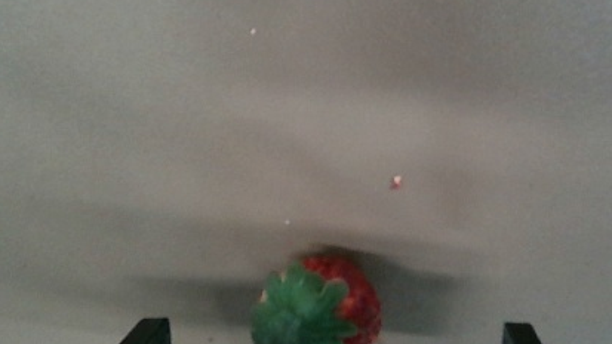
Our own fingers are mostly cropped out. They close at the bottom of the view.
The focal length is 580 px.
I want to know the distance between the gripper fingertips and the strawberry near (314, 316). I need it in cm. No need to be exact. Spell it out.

three centimetres

